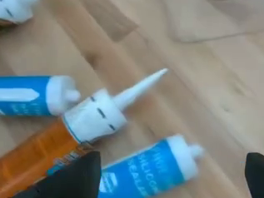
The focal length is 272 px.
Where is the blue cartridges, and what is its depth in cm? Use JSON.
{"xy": [142, 170], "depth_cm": 26.3}
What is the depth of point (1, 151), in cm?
34.0
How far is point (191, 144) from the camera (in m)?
0.310
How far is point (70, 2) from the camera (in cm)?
39.0
